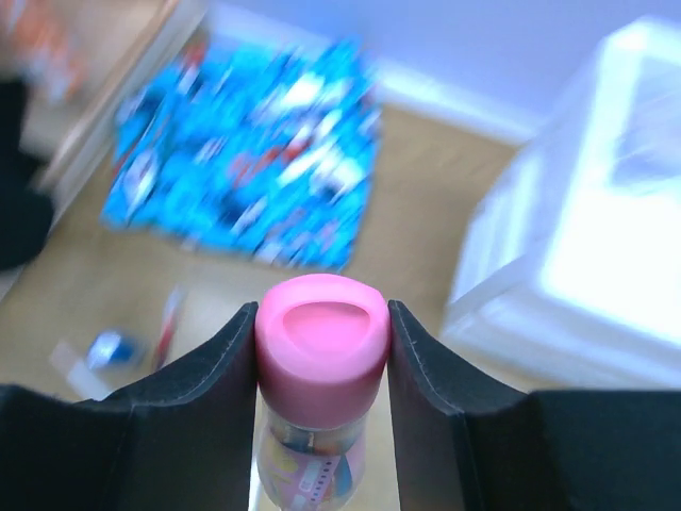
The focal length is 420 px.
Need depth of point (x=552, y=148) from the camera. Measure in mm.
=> about 323 mm
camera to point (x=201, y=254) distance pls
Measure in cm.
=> about 48.1 cm
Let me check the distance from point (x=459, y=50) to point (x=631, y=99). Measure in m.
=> about 0.278 m
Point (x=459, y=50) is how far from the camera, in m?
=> about 0.499 m
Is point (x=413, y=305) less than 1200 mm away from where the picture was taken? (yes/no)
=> yes
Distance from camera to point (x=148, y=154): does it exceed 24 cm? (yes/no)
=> yes
